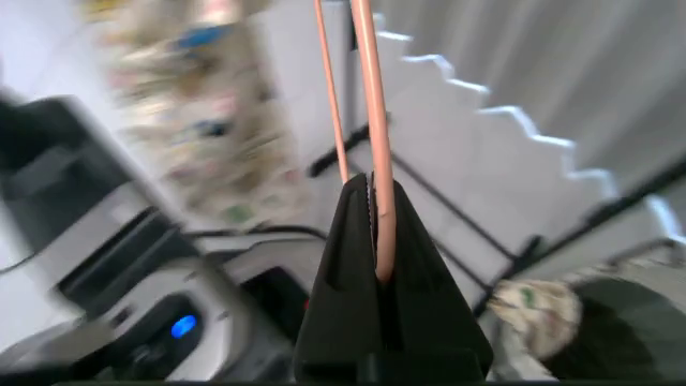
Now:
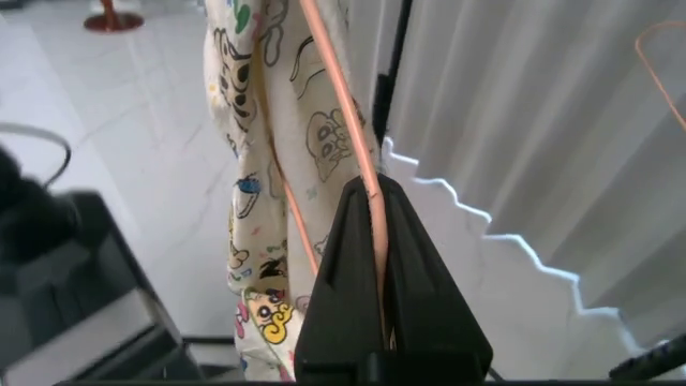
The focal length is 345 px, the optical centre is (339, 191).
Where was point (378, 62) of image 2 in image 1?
out of view
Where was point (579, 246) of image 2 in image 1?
[573, 110]
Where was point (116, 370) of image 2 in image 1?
[122, 249]
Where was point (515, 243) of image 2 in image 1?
[509, 116]
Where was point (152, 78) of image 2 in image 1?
out of view
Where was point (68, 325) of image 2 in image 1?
[71, 219]
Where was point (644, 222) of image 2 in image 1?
[641, 76]
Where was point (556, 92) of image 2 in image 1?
out of view
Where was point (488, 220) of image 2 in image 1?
[484, 93]
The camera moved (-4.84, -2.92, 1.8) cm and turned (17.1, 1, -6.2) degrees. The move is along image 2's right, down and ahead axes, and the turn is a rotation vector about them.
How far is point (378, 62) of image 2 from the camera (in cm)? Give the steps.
Match in image 1: out of view, so can't triangulate
Estimated depth: about 158.1 cm
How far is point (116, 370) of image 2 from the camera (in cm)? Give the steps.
Match in image 1: (122, 249)
Lens distortion: small
Without the rotation = (122, 249) rotated by (-17.1, -1, 6.2) degrees = (81, 337)
Shift in x = 81 - 116 = -35 px
Pixels from centre = 81 - 339 = -258 px
Depth = (focal length * move right - pixels from centre * move ahead) / shift = (345 * (-4.84) - (-258) * 1.8) / (-35) = (-1669.8 - (-464.4)) / (-35) = -1205.4 / (-35) = 34.4 cm
